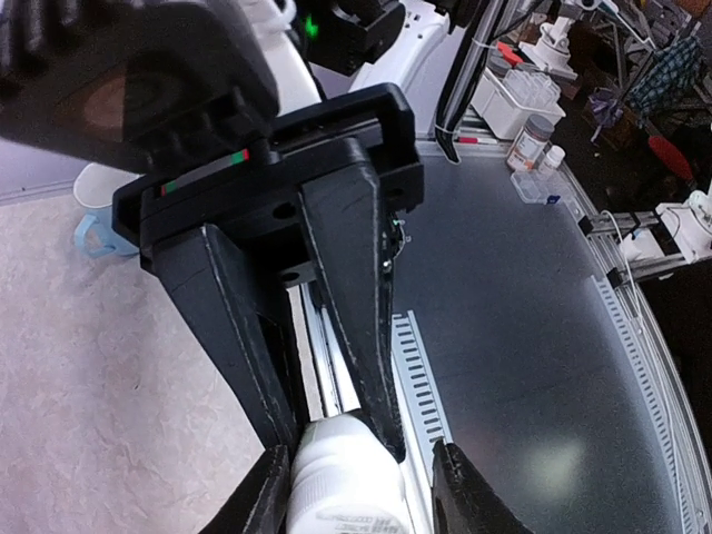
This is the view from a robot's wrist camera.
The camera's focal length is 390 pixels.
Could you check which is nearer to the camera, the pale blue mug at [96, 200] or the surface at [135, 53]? the surface at [135, 53]
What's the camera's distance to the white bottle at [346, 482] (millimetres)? 71 mm
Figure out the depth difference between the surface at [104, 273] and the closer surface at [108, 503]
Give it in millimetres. 135 mm
